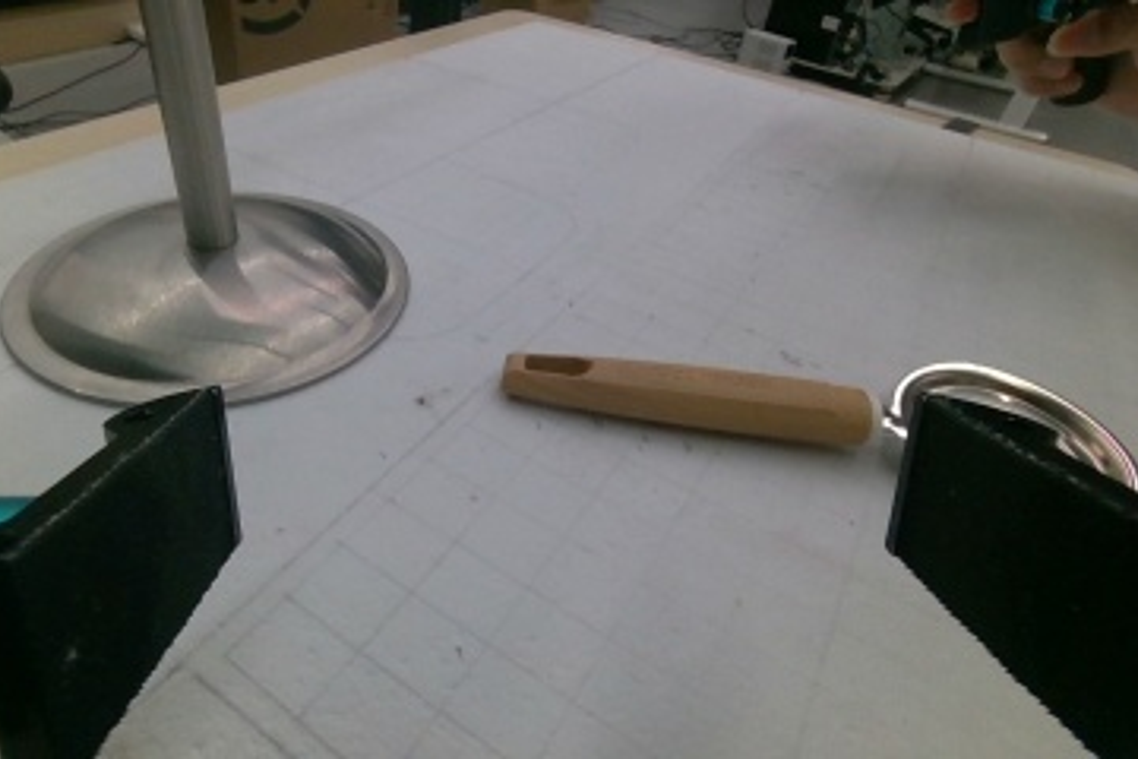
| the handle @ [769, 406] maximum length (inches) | 5 |
